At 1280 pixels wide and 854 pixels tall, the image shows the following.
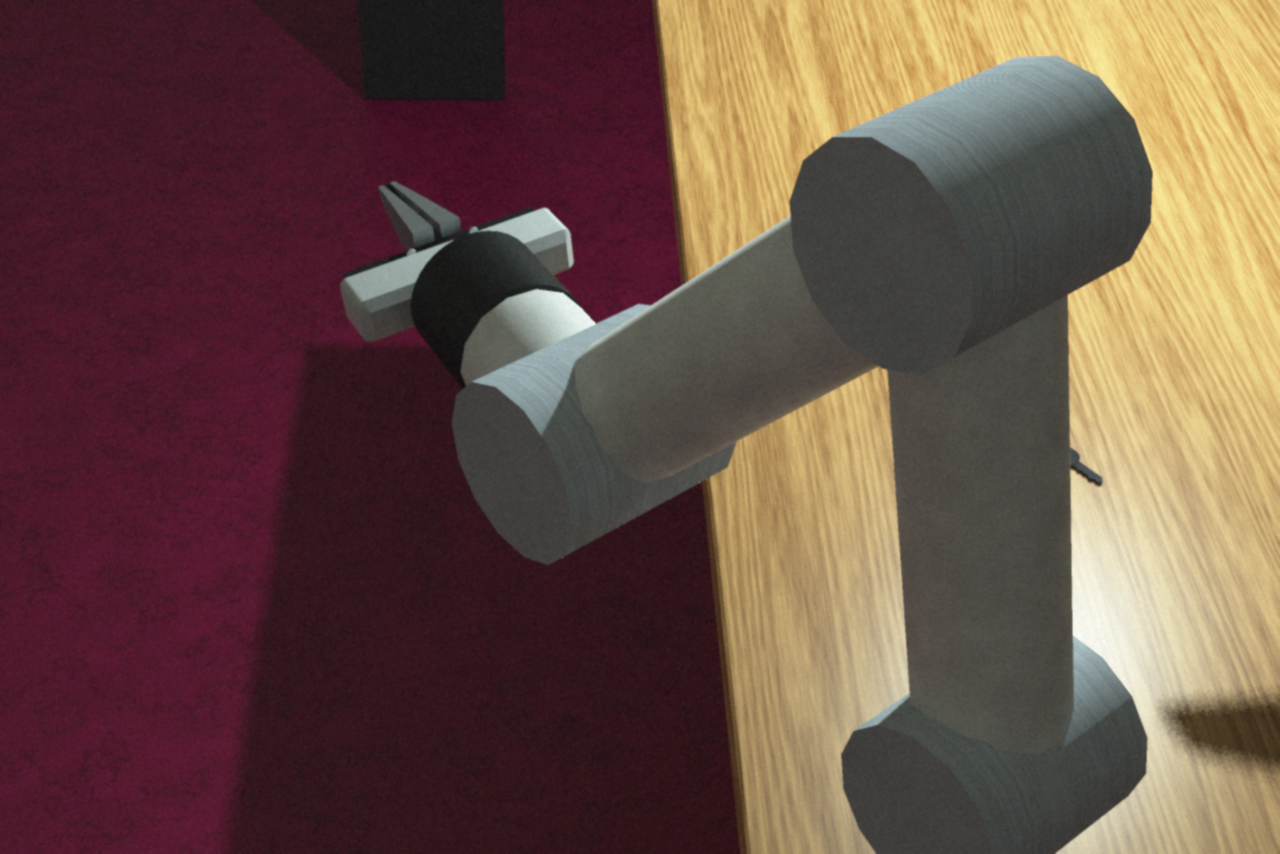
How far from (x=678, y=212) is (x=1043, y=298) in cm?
81.8

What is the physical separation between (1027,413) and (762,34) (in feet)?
3.50

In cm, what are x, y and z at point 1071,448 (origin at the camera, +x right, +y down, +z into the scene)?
(28.4, 1.4, 120.5)

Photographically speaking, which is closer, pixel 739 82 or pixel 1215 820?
pixel 1215 820

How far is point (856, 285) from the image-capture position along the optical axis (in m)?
0.63

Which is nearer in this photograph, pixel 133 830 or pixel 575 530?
pixel 575 530

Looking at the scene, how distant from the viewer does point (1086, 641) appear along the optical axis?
3.522 feet

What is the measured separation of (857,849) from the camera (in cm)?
95.2

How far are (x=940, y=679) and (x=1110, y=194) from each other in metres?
0.20

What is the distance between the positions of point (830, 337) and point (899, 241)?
6.7 centimetres

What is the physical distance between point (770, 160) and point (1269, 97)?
45.8 centimetres

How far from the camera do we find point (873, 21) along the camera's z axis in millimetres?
1672

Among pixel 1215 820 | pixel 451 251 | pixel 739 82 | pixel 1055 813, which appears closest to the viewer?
pixel 1055 813

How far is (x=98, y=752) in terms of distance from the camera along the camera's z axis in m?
1.91

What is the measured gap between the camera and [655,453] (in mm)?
744

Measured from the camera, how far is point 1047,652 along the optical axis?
0.69 metres

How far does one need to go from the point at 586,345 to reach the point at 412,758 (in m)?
1.22

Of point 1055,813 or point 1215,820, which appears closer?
point 1055,813

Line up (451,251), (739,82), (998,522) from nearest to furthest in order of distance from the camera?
(998,522) → (451,251) → (739,82)

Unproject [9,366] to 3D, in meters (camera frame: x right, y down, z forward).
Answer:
(-0.828, -0.079, 2.400)

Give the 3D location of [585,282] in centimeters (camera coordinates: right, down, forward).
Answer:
(-7.7, -20.5, 258.8)

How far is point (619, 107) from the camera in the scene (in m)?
2.97

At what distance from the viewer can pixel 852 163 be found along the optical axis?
60.3 cm
